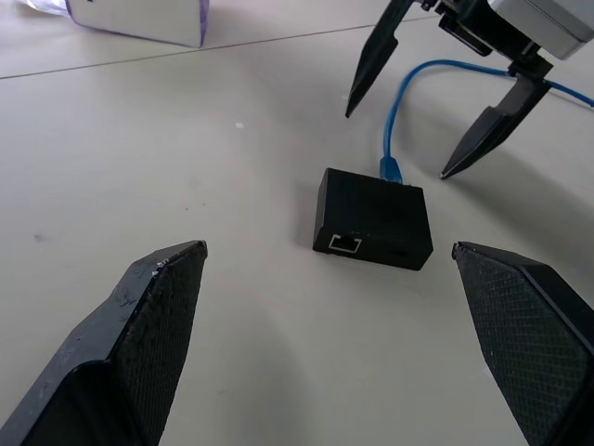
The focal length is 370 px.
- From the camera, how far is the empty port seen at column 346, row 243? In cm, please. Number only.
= 17.9
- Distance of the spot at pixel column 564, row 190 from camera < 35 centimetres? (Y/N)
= Y.
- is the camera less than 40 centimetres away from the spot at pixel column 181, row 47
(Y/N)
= Y.
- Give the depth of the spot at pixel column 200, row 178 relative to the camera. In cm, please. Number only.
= 20.2
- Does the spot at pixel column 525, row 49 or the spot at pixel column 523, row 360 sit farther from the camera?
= spot at pixel column 525, row 49
